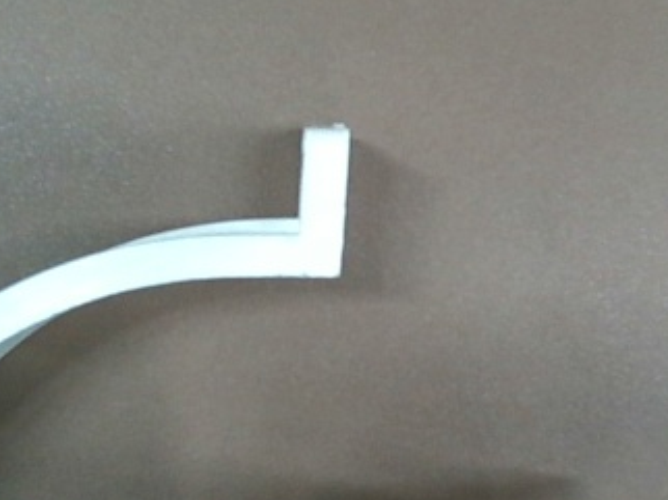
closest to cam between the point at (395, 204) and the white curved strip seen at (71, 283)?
the white curved strip seen at (71, 283)

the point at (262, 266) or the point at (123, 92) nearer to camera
the point at (262, 266)

